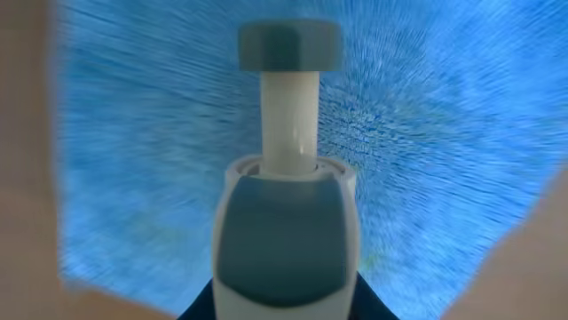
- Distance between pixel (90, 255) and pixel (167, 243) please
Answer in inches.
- The distance is about 2.8 inches.
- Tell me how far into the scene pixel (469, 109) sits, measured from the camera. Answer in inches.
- 6.4 inches.
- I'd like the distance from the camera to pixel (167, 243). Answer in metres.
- 0.215 metres from the camera.
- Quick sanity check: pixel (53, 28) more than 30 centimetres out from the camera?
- no
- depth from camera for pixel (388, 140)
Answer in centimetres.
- I'd estimate 17.3 centimetres.
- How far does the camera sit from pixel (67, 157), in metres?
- 0.196 metres or so.
